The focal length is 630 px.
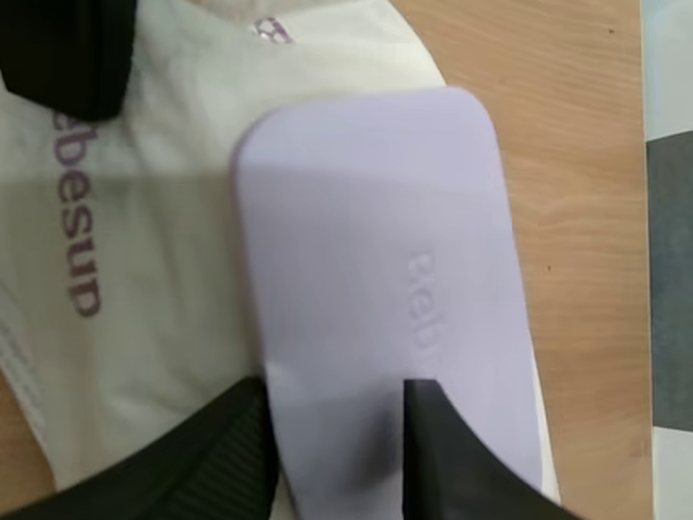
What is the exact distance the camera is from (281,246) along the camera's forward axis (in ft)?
0.38

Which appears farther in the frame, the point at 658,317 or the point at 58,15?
the point at 658,317

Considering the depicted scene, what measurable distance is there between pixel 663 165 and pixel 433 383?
10.77 inches

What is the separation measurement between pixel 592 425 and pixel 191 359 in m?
0.24

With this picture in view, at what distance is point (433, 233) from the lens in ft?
0.43

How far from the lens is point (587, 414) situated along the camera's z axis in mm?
296

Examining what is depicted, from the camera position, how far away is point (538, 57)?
28.9cm

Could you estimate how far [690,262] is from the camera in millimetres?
314

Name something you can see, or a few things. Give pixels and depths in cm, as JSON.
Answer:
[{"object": "lilac lid", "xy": [378, 257], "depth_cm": 12.4}]

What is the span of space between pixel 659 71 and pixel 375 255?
287mm

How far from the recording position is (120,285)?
0.398 feet

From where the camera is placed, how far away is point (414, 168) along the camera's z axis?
13.0 cm

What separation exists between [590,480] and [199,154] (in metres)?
0.26

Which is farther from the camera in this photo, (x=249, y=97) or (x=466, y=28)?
(x=466, y=28)

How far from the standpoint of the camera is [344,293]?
12.1 cm

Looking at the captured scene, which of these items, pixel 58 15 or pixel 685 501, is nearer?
pixel 58 15

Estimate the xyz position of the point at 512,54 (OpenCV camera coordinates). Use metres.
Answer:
(0.077, -0.095, 0.279)

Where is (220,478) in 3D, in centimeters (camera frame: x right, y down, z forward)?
(-1.7, 3.1, 9.1)
